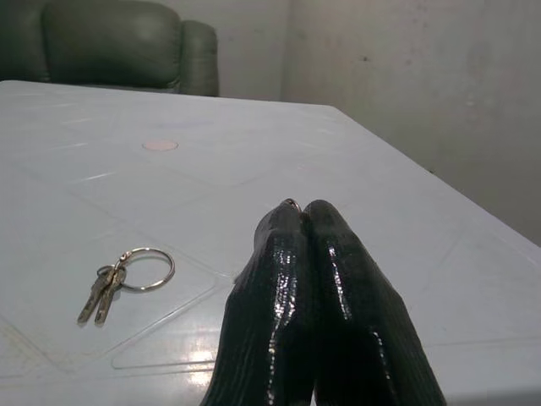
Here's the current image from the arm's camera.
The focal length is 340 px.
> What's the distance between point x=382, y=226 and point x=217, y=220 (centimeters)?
17.0cm.
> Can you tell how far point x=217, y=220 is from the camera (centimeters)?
32.9cm.
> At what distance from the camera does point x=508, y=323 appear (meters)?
0.249m.
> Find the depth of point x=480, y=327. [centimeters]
24.2cm.
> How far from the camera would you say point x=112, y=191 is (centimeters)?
35.7cm.
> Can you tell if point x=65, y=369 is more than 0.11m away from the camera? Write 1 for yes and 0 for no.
1
